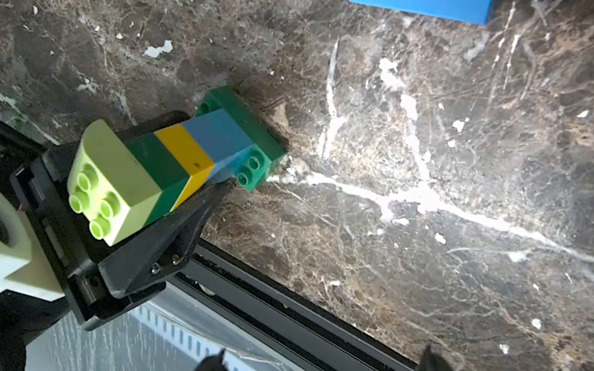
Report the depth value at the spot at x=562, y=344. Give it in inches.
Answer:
8.8 inches.
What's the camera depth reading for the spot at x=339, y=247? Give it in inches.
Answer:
11.0 inches.
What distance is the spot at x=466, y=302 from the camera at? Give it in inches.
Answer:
9.7 inches.
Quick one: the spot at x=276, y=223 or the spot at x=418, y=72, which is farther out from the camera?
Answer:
The spot at x=276, y=223.
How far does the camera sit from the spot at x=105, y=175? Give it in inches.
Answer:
7.3 inches.
